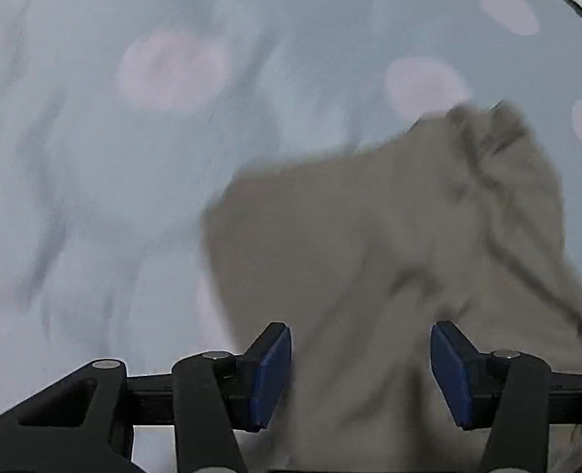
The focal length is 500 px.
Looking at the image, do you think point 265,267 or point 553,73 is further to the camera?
point 553,73

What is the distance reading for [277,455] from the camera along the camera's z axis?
0.592ft

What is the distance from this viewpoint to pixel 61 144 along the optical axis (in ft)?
0.784

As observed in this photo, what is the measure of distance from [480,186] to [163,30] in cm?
21.2

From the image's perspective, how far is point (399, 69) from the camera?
322 mm

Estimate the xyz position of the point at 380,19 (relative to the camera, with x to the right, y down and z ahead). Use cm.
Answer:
(6.3, -16.1, 34.3)

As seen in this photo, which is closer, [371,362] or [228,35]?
[371,362]

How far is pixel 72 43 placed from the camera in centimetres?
26.7

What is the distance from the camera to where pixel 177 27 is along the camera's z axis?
0.291 m

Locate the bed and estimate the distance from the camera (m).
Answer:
(125, 0), 0.292 m

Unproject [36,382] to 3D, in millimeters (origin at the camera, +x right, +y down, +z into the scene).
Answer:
(-112, 63, 191)

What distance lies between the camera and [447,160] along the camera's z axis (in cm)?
25.5

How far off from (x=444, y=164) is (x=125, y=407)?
0.214 metres

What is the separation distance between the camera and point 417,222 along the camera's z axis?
0.237m

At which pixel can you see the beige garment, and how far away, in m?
[395,250], 0.228 m

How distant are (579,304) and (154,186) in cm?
23.2

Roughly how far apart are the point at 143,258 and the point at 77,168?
0.060 m

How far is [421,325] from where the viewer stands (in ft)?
0.707

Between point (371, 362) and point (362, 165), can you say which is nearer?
point (371, 362)
